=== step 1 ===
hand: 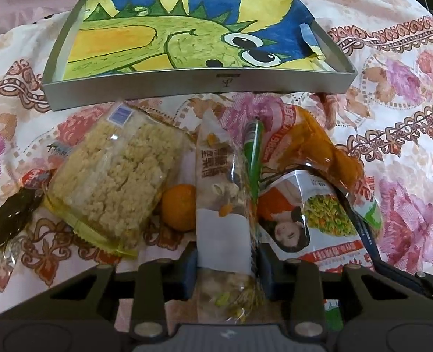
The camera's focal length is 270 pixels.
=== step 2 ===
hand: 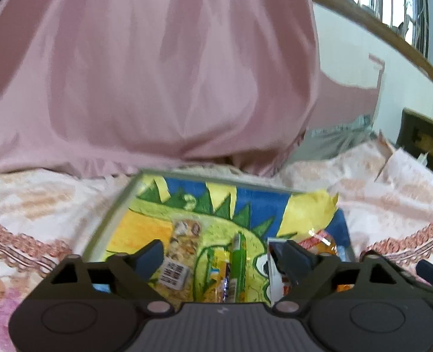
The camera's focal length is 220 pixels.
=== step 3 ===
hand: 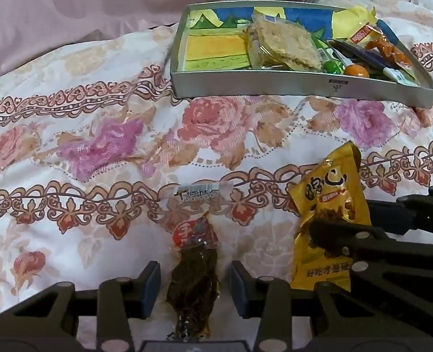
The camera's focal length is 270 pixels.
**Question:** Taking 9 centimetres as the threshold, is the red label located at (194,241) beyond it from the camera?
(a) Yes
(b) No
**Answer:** a

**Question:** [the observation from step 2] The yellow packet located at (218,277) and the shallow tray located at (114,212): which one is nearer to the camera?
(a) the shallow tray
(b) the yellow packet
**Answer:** b

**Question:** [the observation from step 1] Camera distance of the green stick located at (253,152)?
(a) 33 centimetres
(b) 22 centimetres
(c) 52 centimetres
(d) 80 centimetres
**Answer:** b

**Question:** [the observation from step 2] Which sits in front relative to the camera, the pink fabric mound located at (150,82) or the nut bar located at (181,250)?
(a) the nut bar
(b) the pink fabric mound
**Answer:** a

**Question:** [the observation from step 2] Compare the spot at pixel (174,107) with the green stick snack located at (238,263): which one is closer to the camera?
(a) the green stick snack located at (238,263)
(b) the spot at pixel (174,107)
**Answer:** a

